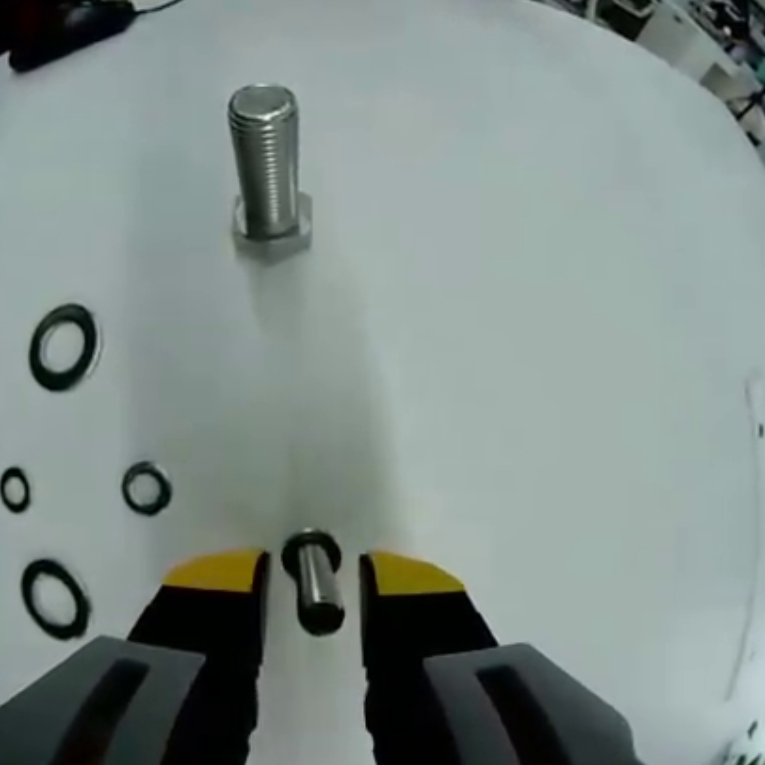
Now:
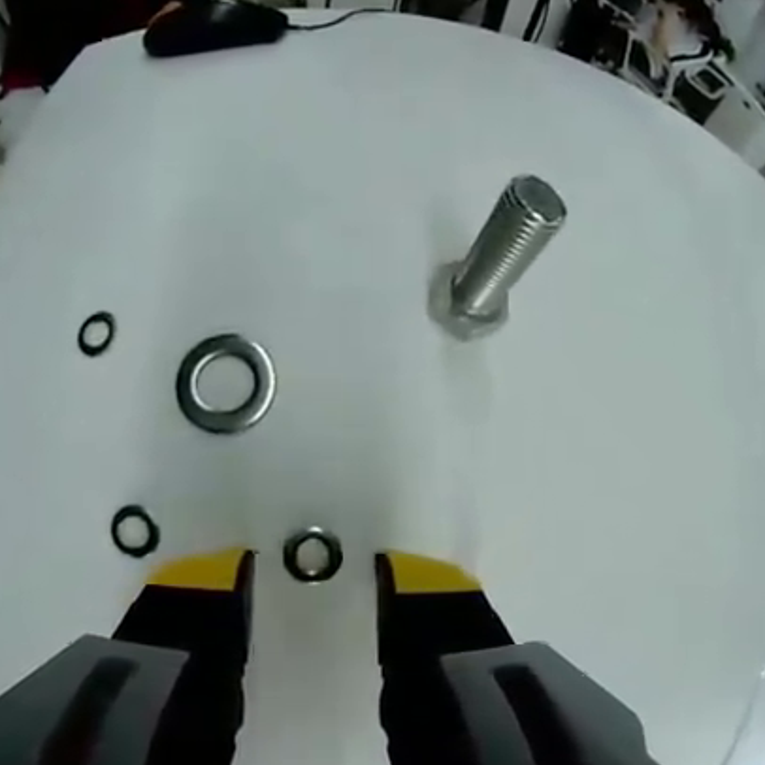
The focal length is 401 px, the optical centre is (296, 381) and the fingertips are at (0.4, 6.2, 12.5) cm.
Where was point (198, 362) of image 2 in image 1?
[45, 333]
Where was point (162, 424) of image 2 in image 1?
[26, 392]
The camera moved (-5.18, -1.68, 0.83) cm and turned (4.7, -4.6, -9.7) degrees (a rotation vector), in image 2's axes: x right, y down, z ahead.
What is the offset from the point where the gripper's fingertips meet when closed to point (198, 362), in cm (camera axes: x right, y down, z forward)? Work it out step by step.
Same point in image 1: (45, 333)
Lens distortion: too large to triangulate
Estimated depth ≈ 14.1 cm
Right of the camera = (x − centre x) × depth ÷ focal length = (198 − 296) × 14.1 ÷ 401 = -3.4 cm
Down from the camera = (y − centre y) × depth ÷ focal length = (362 − 381) × 14.1 ÷ 401 = -0.7 cm
Offset = (right, down, depth) − fingertips = (-3.4, -0.7, 14.1) − (0.4, 6.2, 12.5) = (-3.8, -6.9, 1.6) cm
Between the fingers? no
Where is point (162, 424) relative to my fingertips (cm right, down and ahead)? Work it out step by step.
Same point in image 1: (26, 392)
Lens distortion: too large to triangulate
Estimated depth ≈ 13.6 cm
Right of the camera ≈ -4.7 cm
Down from the camera ≈ 1.5 cm
Offset = (right, down, depth) − fingertips = (-4.7, 1.5, 13.6) − (0.4, 6.2, 12.5) = (-5.1, -4.7, 1.1) cm
Between the fingers? no
